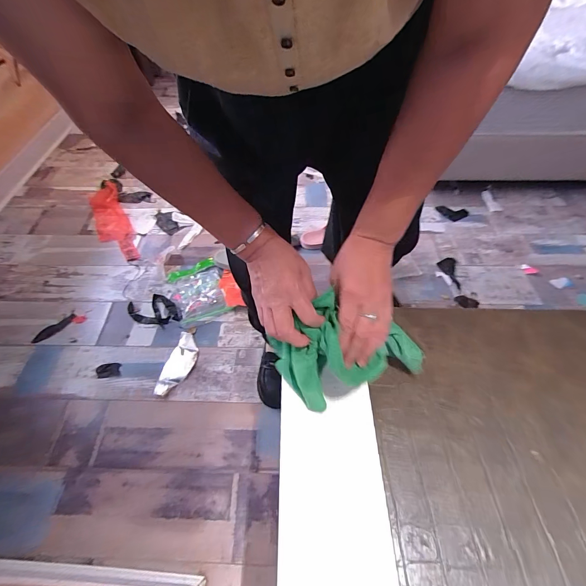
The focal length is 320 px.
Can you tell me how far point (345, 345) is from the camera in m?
0.39

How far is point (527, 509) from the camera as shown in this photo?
37.8 centimetres

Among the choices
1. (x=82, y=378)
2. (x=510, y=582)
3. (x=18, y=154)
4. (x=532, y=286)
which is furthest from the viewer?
(x=18, y=154)

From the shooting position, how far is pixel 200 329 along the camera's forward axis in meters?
1.04

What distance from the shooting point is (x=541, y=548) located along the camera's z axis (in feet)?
1.18

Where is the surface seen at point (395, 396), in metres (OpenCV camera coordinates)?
(0.135, 0.136, 0.450)

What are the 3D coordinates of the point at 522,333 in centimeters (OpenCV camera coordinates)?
(33.9, 5.8, 50.7)

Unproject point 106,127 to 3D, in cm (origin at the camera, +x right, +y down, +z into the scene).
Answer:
(-18.0, -15.9, 29.2)

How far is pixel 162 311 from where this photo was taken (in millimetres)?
1063

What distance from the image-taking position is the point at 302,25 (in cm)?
19.5

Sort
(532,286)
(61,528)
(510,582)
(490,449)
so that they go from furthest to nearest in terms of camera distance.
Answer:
(532,286), (61,528), (490,449), (510,582)

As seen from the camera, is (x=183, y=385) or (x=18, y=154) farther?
(x=18, y=154)

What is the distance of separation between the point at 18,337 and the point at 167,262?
50.1cm

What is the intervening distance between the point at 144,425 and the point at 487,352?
2.698 ft

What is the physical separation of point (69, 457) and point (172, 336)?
15.22 inches

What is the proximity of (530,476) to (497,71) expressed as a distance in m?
0.42

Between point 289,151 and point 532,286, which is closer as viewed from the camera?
point 289,151

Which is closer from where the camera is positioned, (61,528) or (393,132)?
(393,132)

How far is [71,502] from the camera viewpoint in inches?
29.80

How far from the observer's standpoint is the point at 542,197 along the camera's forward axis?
4.774 feet

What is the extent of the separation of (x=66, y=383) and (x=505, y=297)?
4.596 feet

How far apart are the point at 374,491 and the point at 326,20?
0.45 metres

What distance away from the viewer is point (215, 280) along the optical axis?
45.12 inches
